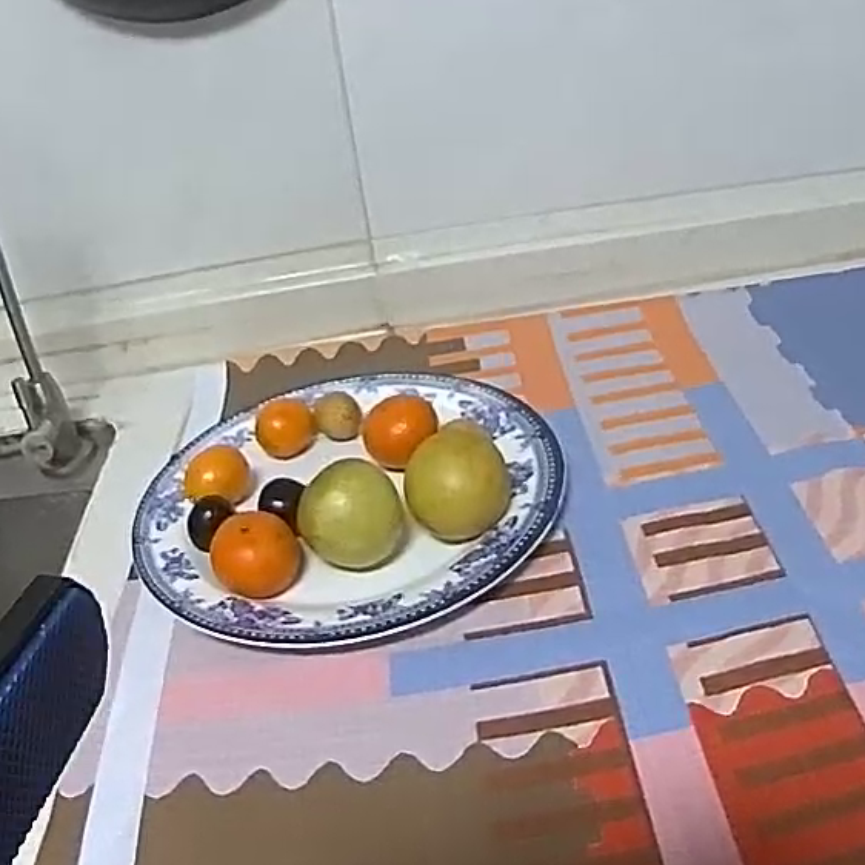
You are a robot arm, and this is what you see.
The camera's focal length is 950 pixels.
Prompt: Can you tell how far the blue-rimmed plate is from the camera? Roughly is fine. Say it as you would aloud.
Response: Thirty-nine centimetres.

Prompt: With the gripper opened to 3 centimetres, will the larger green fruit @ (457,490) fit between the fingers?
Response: No.

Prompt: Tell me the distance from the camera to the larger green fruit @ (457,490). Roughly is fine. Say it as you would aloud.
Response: Forty-one centimetres.

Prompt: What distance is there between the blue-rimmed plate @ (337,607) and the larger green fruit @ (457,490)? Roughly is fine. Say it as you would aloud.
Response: Seven centimetres.

